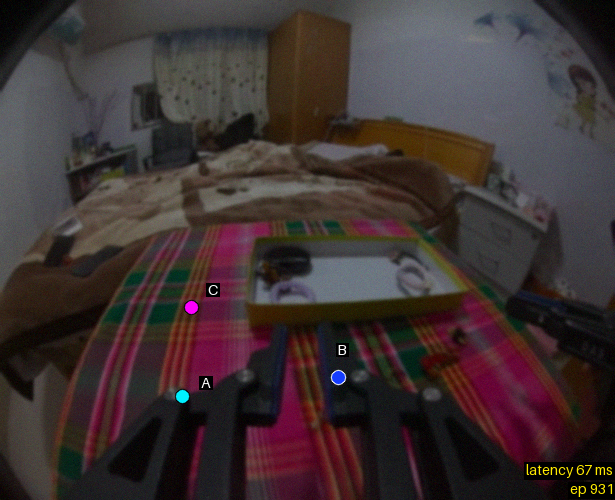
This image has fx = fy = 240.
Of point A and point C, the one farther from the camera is point C.
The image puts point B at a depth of 7.8 cm.
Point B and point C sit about 23.8 cm from each other.
